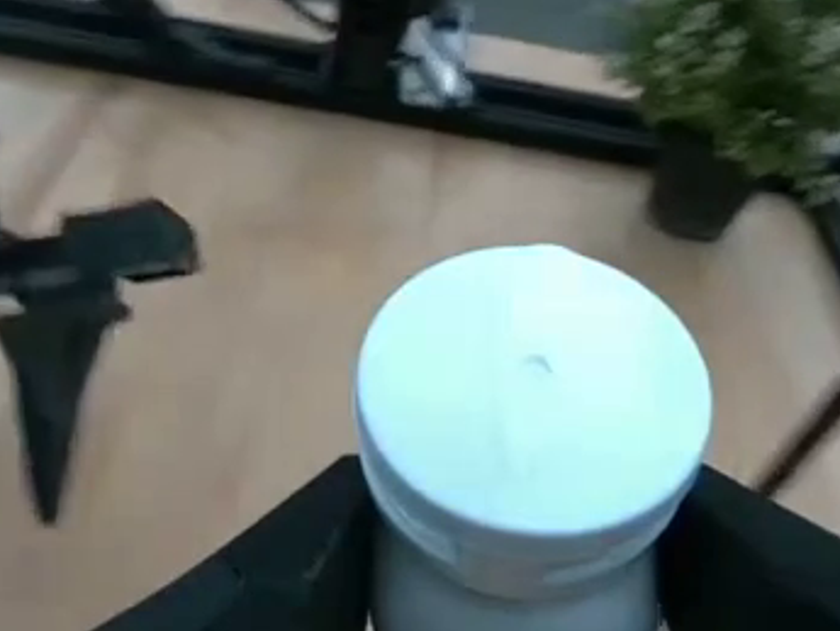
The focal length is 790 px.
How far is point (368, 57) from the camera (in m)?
0.583
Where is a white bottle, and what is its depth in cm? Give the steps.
Location: (532, 371)
Edges: (376, 501), (680, 501)
Size in the image = 680 − 376 = 304 px
Actual size ≈ 3.1 cm
Distance from the camera = focal length × actual size / size in the image = 790 × 3.1 / 304 = 8.1 cm
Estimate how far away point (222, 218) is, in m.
0.496
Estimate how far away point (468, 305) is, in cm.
8.8
